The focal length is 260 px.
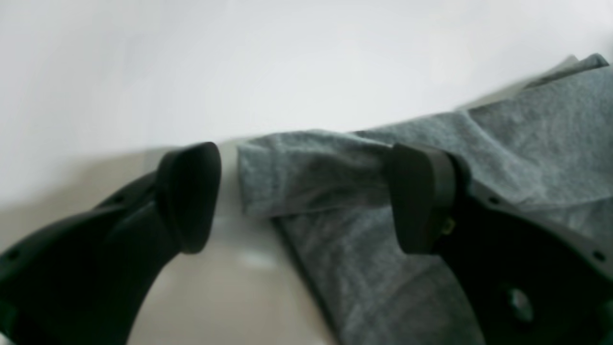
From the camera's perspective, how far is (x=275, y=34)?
0.492 ft

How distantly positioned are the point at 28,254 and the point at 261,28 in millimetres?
144

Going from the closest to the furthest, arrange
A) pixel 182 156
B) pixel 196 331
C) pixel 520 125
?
1. pixel 182 156
2. pixel 196 331
3. pixel 520 125

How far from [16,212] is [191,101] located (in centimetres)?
8.9

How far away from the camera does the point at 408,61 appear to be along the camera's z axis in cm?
16.1

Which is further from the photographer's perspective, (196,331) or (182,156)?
(196,331)

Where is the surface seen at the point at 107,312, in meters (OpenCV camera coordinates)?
(-0.048, 0.032, 0.061)

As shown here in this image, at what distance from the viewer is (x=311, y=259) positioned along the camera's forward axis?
4.88 inches

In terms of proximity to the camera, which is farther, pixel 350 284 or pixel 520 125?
pixel 520 125

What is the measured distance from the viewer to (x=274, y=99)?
0.141 metres

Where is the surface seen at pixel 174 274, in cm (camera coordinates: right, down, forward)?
(-6.1, 4.4, 11.5)

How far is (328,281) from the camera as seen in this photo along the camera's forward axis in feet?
0.401

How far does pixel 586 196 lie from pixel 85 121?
25.7 cm

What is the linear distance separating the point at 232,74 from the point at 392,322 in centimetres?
14.8

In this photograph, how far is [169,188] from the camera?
7.3 cm

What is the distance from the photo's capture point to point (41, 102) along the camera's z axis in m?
0.122

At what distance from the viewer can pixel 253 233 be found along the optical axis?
0.125 m

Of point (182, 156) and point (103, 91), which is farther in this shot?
point (103, 91)

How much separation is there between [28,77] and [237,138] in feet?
0.338

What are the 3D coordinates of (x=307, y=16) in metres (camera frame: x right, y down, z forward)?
(-0.003, -0.096, 0.156)

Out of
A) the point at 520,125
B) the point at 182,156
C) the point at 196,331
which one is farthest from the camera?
the point at 520,125

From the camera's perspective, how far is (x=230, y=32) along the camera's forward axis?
0.145 meters

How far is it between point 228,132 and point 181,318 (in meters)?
0.088
